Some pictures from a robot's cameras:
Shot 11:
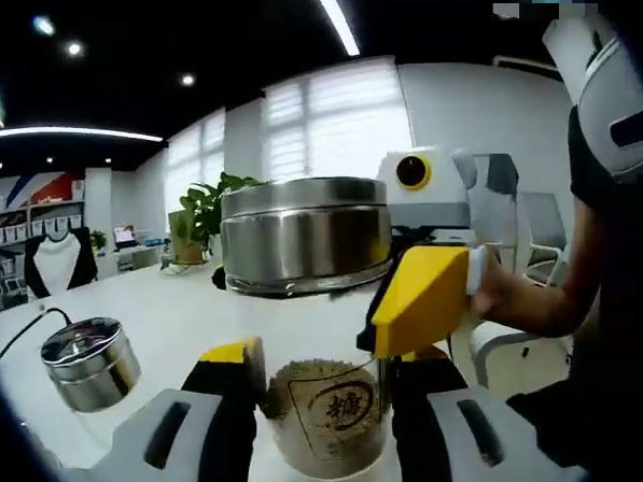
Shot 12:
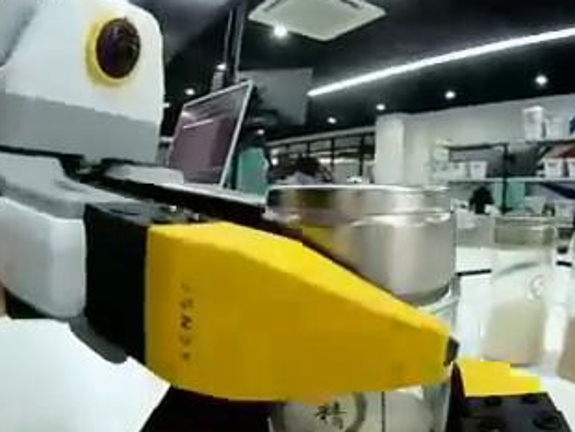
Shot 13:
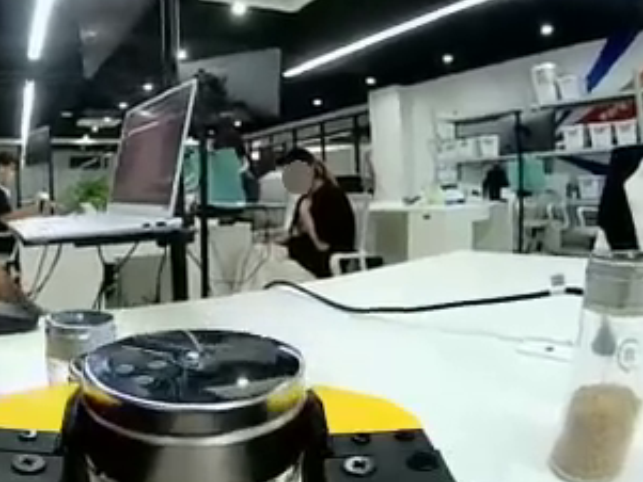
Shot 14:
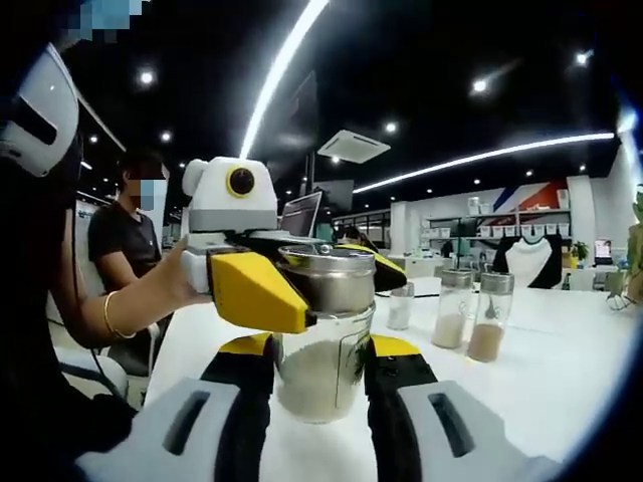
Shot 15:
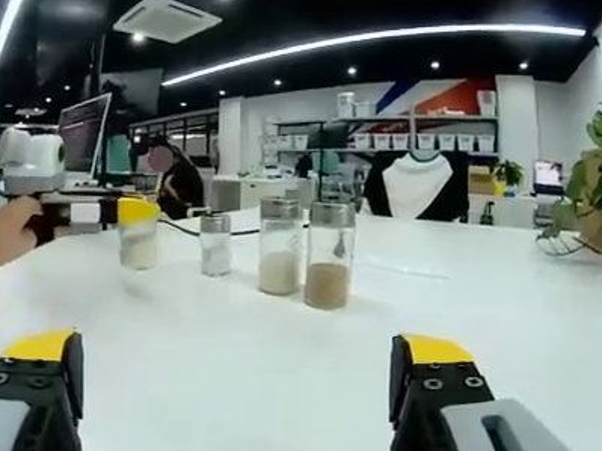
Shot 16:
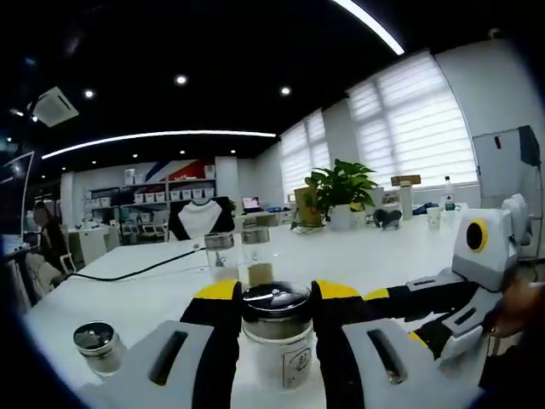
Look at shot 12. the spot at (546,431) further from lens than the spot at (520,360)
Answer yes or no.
no
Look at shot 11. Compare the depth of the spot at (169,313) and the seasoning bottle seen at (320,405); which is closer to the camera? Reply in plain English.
The seasoning bottle seen at (320,405), by the look of it.
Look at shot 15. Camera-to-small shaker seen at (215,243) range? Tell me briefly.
About 17.5 inches from the camera.
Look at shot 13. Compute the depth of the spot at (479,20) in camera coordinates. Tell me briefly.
Close to 182.7 inches.
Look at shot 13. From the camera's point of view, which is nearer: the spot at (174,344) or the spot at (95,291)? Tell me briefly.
That's the spot at (174,344).
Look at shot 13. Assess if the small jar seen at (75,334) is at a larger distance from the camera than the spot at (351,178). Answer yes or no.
no
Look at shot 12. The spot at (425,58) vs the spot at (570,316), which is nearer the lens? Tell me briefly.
The spot at (570,316) is closer.
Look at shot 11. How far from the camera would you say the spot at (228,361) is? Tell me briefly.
The camera is 3.2 inches from the spot at (228,361).
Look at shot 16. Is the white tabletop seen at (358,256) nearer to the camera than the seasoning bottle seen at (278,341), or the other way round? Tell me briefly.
I'd say the seasoning bottle.
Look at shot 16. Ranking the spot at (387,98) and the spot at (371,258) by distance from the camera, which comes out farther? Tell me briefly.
That's the spot at (387,98).
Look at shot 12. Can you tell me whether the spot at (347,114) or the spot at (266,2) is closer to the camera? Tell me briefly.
The spot at (266,2) is closest.
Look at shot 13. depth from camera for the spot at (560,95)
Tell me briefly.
Estimated at 177.5 inches.
